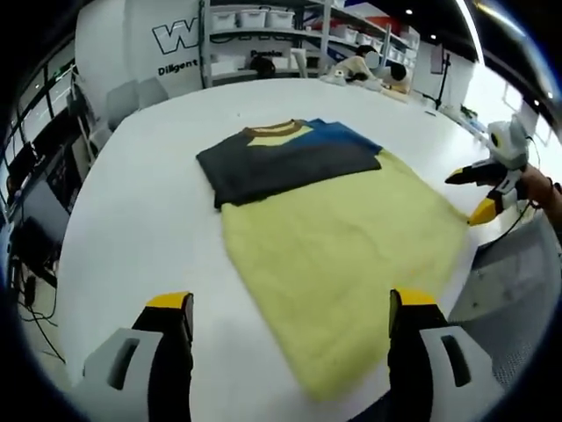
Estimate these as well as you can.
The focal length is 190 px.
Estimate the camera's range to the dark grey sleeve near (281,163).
Depth: 283 mm.

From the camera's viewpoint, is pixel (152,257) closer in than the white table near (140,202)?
yep

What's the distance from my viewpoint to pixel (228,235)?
I'd say 199 mm.

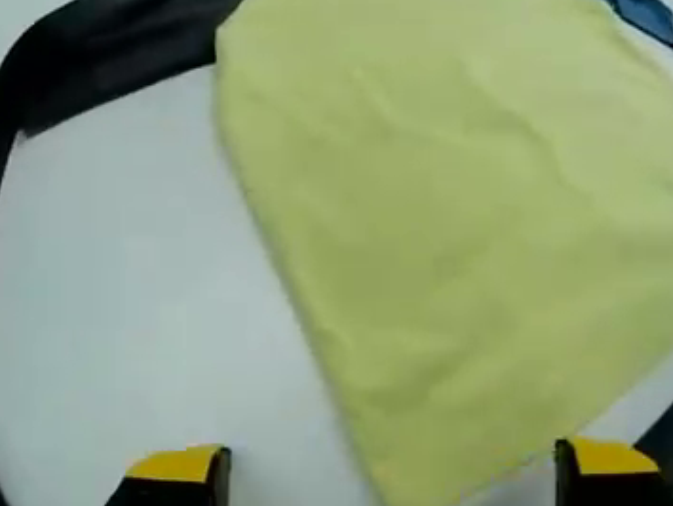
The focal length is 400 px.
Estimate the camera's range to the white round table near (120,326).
Depth: 144 mm.

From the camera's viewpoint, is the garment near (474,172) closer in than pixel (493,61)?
yep

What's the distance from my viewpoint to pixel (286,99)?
I'd say 191 mm.

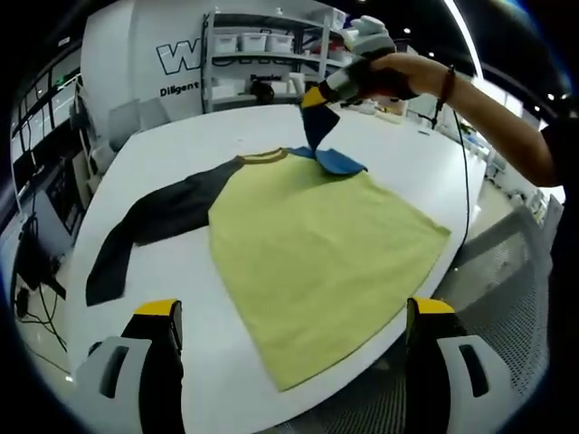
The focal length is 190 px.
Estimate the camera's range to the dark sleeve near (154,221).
Depth: 250 mm.

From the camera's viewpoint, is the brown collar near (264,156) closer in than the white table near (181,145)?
yep

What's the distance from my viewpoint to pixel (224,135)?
I'd say 584 mm.

